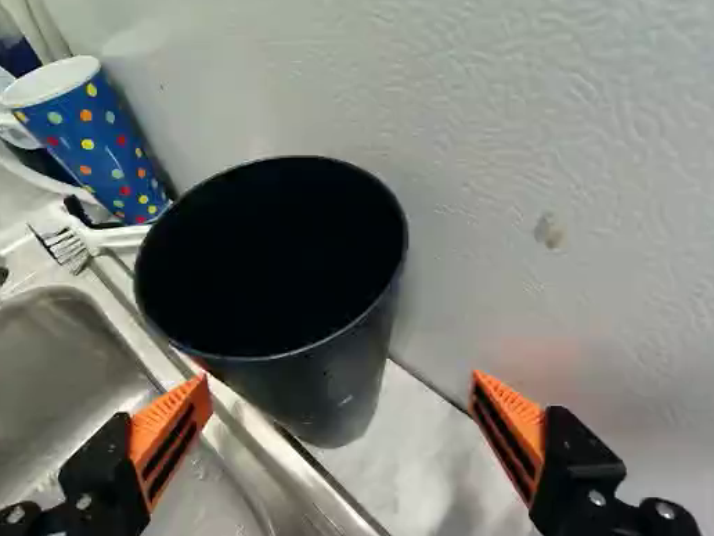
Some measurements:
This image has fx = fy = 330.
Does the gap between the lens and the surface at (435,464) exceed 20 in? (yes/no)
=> No.
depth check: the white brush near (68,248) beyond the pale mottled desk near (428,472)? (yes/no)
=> Yes.
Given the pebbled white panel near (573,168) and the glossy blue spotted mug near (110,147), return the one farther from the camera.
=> glossy blue spotted mug
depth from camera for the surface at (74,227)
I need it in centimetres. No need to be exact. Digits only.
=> 31
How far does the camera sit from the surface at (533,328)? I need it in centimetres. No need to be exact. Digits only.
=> 14
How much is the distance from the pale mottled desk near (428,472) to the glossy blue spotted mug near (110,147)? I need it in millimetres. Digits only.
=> 387
